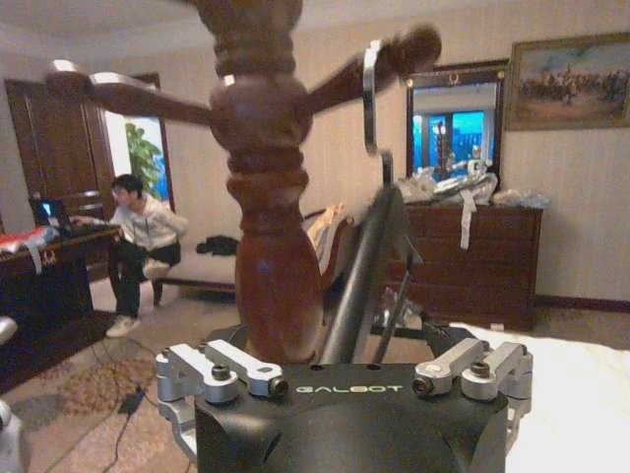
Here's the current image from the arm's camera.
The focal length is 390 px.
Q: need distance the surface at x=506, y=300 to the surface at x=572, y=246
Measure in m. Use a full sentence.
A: The segment joining the surface at x=506, y=300 and the surface at x=572, y=246 has a length of 0.78 m.
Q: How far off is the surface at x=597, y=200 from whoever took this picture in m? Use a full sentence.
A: The range from the camera to the surface at x=597, y=200 is 2.89 m.
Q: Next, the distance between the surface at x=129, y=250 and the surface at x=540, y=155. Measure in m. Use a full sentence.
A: The distance of the surface at x=129, y=250 from the surface at x=540, y=155 is about 3.21 m.
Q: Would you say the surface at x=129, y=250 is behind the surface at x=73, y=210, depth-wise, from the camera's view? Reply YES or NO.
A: NO
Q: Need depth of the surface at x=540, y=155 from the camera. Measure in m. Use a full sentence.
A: The z-distance from the camera to the surface at x=540, y=155 is 2.94 m.
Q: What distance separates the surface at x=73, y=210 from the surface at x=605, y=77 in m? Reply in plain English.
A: Straight-line distance, the surface at x=73, y=210 to the surface at x=605, y=77: 4.81 m.
